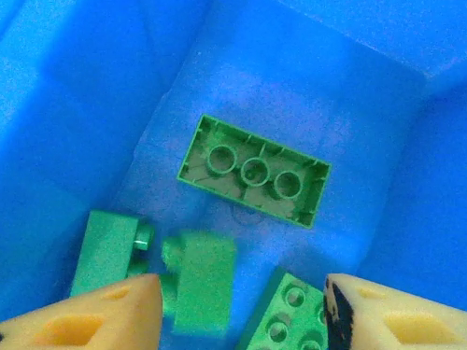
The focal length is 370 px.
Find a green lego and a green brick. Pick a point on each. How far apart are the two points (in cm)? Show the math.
Green lego: pixel (246, 168), depth ≈ 16.8 cm
Green brick: pixel (108, 257), depth ≈ 14.3 cm
Difference in the image plane ≈ 6.4 cm
Depth difference = 16.8 - 14.3 = 2.5 cm
Distance = √(difference in the image plane² + depth difference²) = √(6.4² + 2.5²) = 6.9 cm
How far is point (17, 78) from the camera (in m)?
0.072
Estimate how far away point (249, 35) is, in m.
0.194
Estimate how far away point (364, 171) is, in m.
0.192
